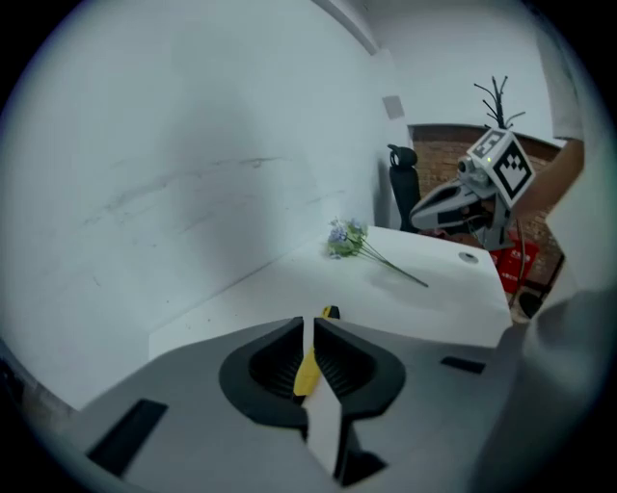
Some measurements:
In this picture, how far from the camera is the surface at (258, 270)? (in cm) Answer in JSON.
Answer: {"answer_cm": 41.4}
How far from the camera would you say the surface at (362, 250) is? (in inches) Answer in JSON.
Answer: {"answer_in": 16.9}
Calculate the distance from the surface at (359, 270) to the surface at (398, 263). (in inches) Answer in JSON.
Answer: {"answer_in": 4.4}
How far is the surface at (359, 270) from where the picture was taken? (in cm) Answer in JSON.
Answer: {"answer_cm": 35.4}
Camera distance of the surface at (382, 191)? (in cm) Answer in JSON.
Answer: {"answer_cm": 108.0}
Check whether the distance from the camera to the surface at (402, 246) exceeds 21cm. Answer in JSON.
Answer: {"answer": true}
